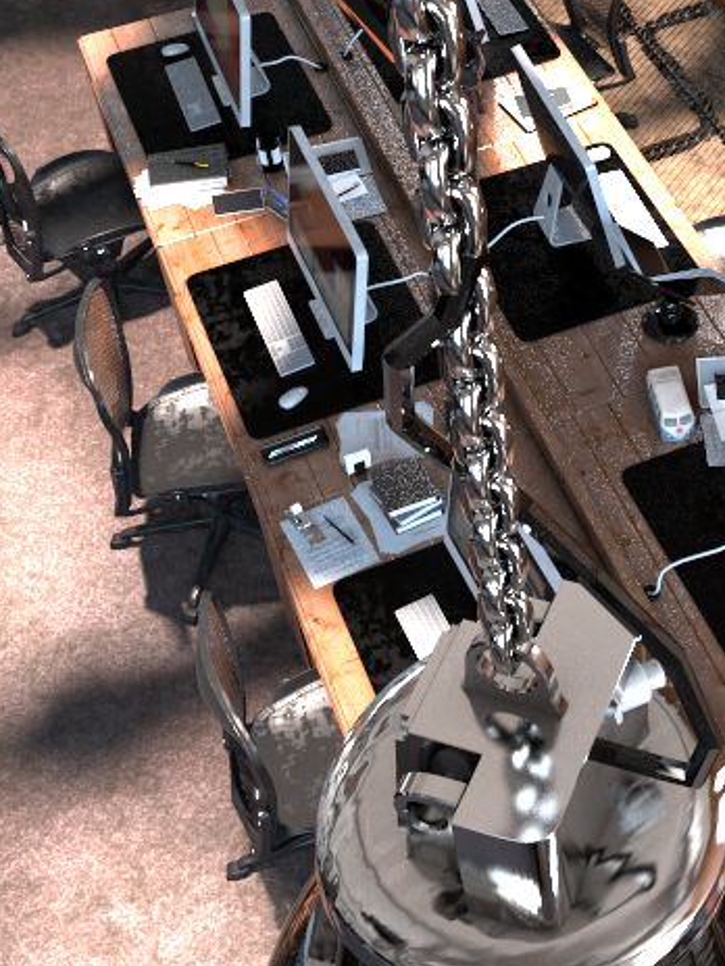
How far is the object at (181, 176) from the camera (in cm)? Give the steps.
Opposite edges: (135, 184), (228, 174)
Actual size ≈ 34.4 cm
Apparent size = sqrt((228 - 135)^2 + (184 - 174)^2) = 94 px
Focal length ≈ 1850 px
Distance from the camera = focal length * actual size / apparent size = 1850 * 34.4 / 94 = 677.0 cm
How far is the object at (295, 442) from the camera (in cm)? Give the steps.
Opposite edges: (262, 458), (326, 431)
Actual size ≈ 22.0 cm
Apparent size = sqrt((326 - 262)^2 + (458 - 431)^2) = 69 px
Distance from the camera = focal length * actual size / apparent size = 1850 * 22.0 / 69 = 589.9 cm
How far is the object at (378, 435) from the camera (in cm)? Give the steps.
Opposite edges: (344, 466), (421, 452)
Actual size ≈ 24.7 cm
Apparent size = sqrt((421 - 344)^2 + (466 - 452)^2) = 78 px
Distance from the camera = focal length * actual size / apparent size = 1850 * 24.7 / 78 = 585.8 cm
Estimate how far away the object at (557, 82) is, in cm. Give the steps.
Opposite edges: (500, 109), (587, 80)
Actual size ≈ 34.6 cm
Apparent size = sqrt((587 - 500)^2 + (109 - 80)^2) = 92 px
Distance from the camera = focal length * actual size / apparent size = 1850 * 34.6 / 92 = 695.8 cm
